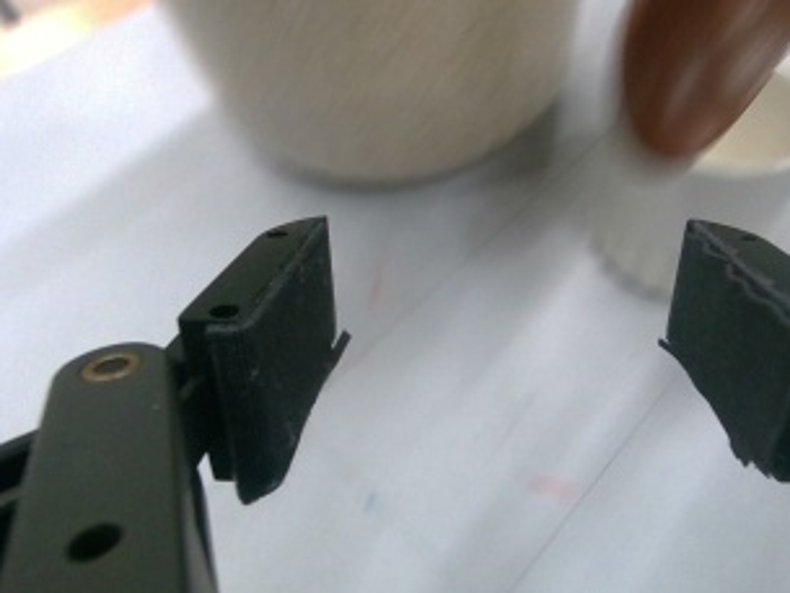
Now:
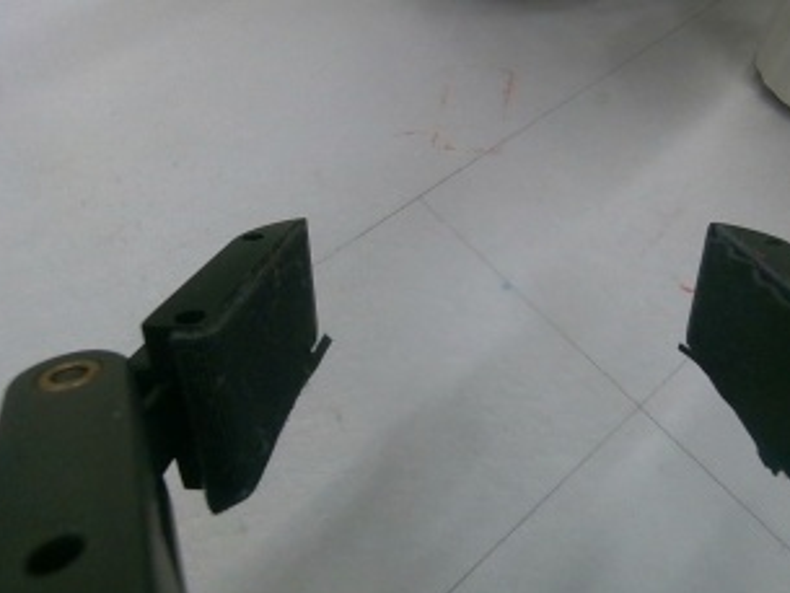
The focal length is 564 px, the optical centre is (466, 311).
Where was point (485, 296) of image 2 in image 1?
[354, 515]
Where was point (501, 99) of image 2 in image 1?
[370, 302]
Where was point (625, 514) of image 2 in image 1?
out of view
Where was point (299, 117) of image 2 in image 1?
hidden
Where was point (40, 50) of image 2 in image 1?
out of view
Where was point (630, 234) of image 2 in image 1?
[486, 430]
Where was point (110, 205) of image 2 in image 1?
hidden
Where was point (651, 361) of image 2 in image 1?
[504, 564]
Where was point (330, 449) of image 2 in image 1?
out of view
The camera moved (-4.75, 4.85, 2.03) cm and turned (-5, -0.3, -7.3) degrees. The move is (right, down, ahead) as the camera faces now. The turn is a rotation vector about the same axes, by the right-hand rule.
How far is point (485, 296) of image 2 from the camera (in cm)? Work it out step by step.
Match in image 1: (354, 515)
Lens distortion: small
Corrected for the turn = (354, 515) rotated by (5, 0.3, 7.3) degrees = (339, 446)
Shift in y = 446 - 296 = 150 px
Pixels from centre = 446 - 311 = 135 px
Depth = (focal length * move down - pixels from centre * move ahead) / shift = (564 * 4.85 - 135 * 2.03) / 150 = (2735.4 - 274.05) / 150 = 2461.35 / 150 = 16.4 cm
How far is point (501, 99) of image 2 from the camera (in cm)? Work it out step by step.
Match in image 1: (370, 302)
Lens distortion: small
Corrected for the turn = (370, 302) rotated by (5, 0.3, 7.3) degrees = (378, 241)
Shift in y = 241 - 99 = 142 px
Pixels from centre = 241 - 311 = -70 px
Depth = (focal length * move down - pixels from centre * move ahead) / shift = (564 * 4.85 - (-70) * 2.03) / 142 = (2735.4 - (-142.1)) / 142 = 2877.5 / 142 = 20.3 cm
